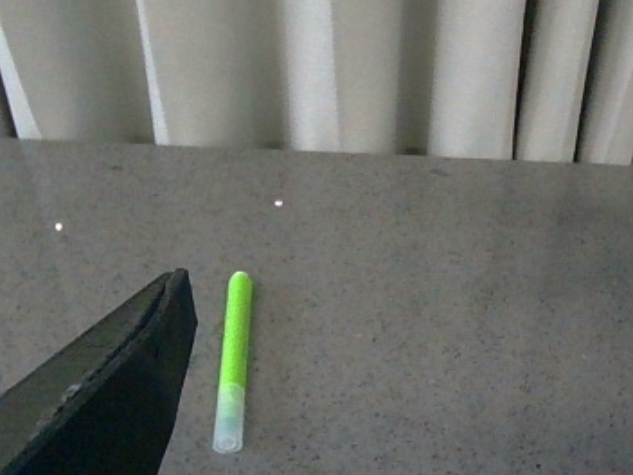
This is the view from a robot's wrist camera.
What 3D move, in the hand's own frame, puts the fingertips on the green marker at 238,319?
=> 12.0 cm left, 25.6 cm down, 26.9 cm forward
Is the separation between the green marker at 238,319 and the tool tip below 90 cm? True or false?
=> true
